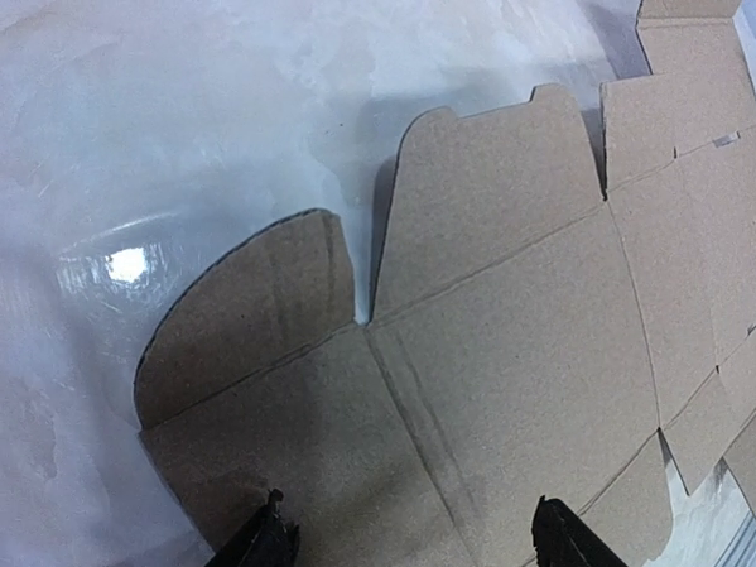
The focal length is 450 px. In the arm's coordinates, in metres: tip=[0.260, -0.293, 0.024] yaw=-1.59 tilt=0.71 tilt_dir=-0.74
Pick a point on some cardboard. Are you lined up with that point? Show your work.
Cardboard: at (557, 325)
Going straight down, the gripper lands at: (380, 502)
Gap right in the image ~ 0.060 m
Gap up in the image ~ 0.046 m
Image right, in the arm's axes = (cos(yaw), sin(yaw)) = (cos(-1.59), sin(-1.59)) = (-0.019, -1.000)
Image up, in the arm's axes = (-sin(yaw), cos(yaw)) = (1.000, -0.019)
Move = gap right * image right + gap up * image up = 0.060 * (-0.019, -1.000) + 0.046 * (1.000, -0.019) = (0.045, -0.061) m
Goal = tip + move = (0.260, -0.293) + (0.045, -0.061) = (0.305, -0.354) m
Distance to move = sqrt(0.045**2 + (-0.061)**2) = 0.076 m
Lined up (within 0.02 m)? 0.076 >= 0.02, so no
